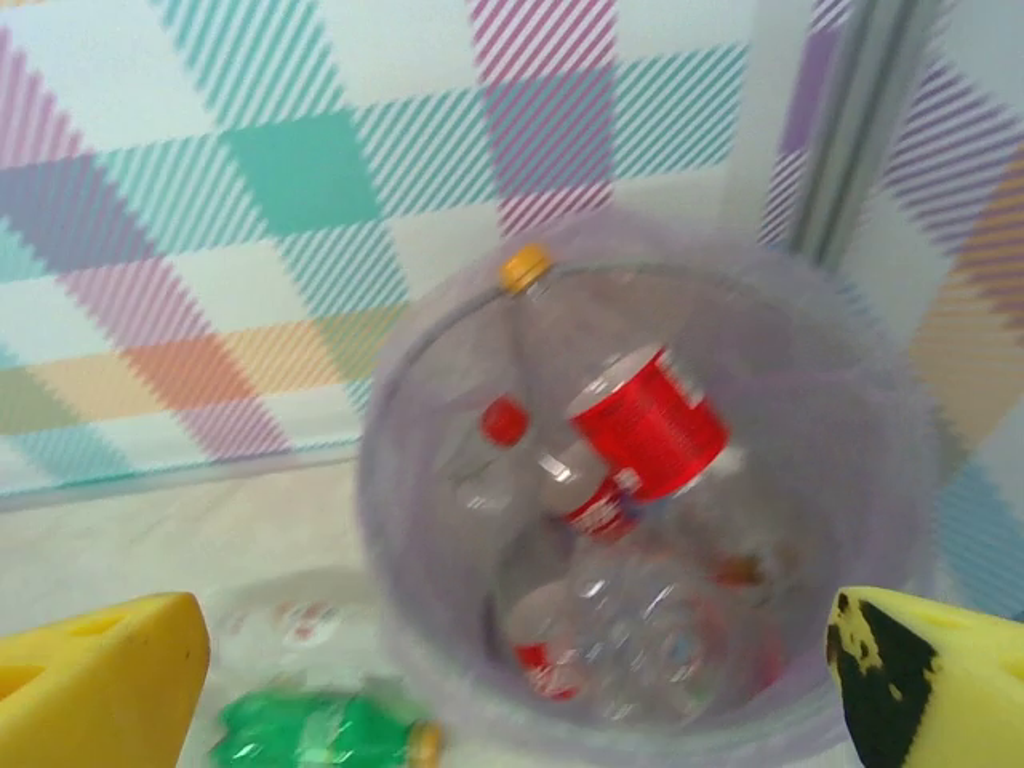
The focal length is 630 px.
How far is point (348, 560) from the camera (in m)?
0.58
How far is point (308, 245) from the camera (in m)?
0.49
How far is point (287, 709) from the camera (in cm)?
45.4
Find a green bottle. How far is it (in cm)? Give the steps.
Pixel: (279, 728)
Endpoints: (226, 728), (439, 728)
Span in pixels = 439 − 226 = 213 px
Real span ≈ 15.4 cm
Depth = focal length × real span ÷ span in pixels = 630 × 15.4 ÷ 213 = 45.5 cm
